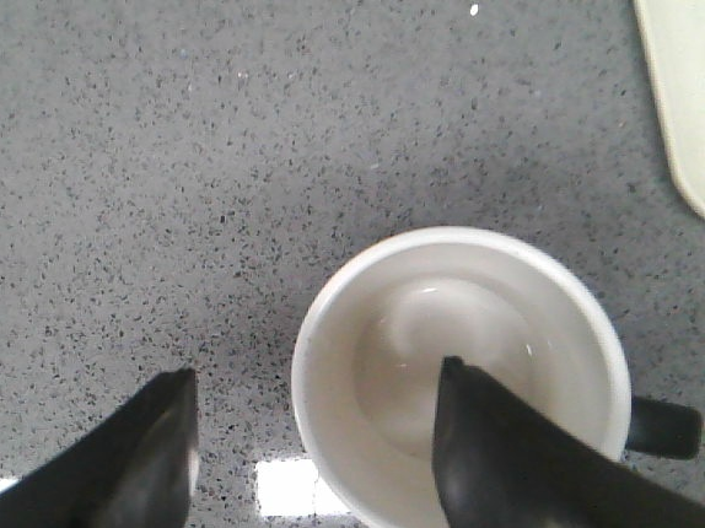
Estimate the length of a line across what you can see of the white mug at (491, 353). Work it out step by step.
Physical span ≈ 9.5 cm
Endpoints: (314, 461), (591, 293)
Span in the image = sqrt((591 - 314)^2 + (461 - 293)^2) = 324 px
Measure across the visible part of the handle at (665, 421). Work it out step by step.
Physical span ≈ 2.1 cm
Endpoints: (659, 456), (669, 403)
Span in the image = sqrt((669 - 659)^2 + (456 - 403)^2) = 54 px
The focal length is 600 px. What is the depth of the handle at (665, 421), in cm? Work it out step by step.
Distance = focal length * physical span / span in the image = 600 * 2.1 / 54 = 23.3 cm
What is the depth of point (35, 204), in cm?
30.6
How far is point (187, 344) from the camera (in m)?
0.283
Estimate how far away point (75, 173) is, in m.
0.305
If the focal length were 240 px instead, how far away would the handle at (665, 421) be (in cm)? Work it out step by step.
Distance = focal length * physical span / span in the image = 240 * 2.1 / 54 = 9.3 cm
